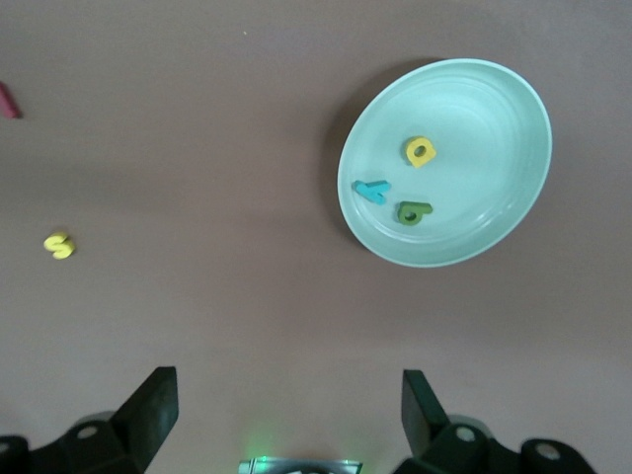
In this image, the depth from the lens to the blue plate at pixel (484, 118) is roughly 13.6 in.
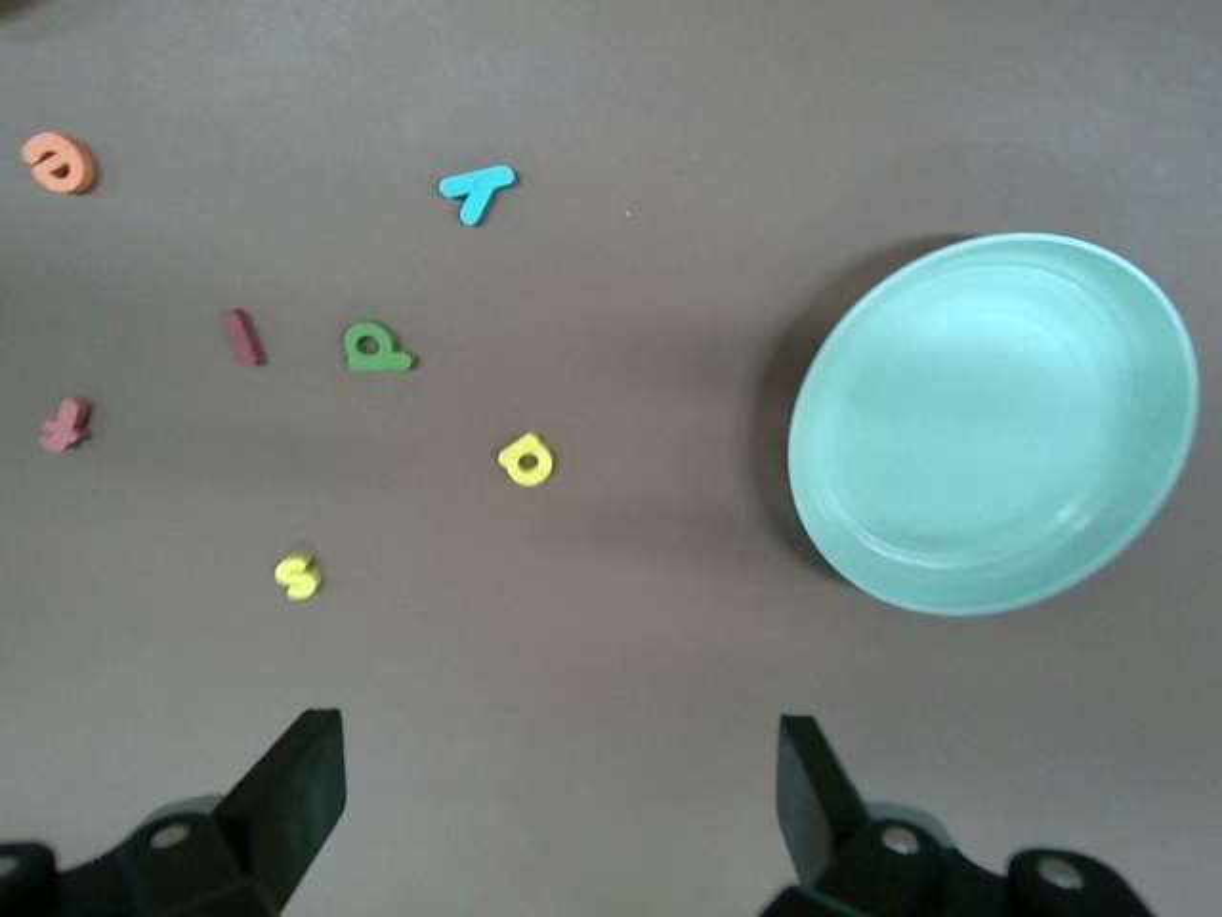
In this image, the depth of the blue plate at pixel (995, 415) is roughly 15.0 in.
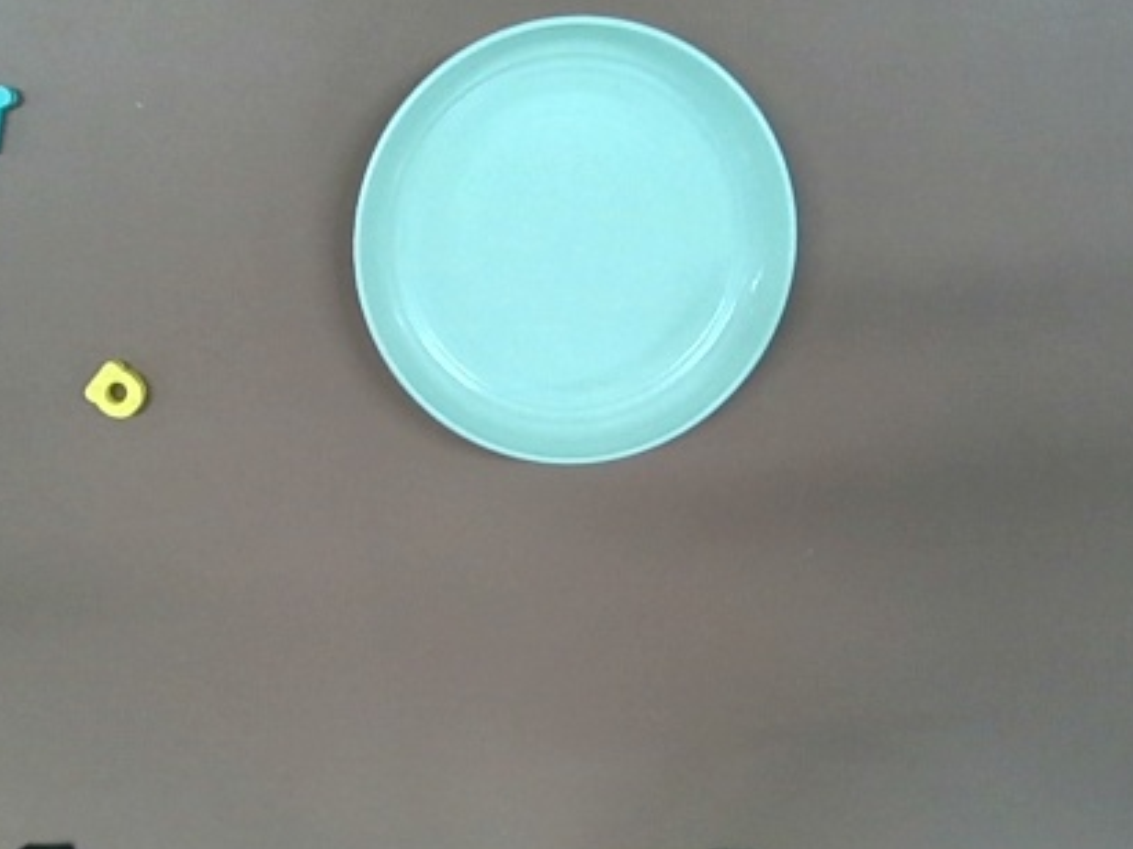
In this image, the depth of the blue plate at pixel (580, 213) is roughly 19.4 in.
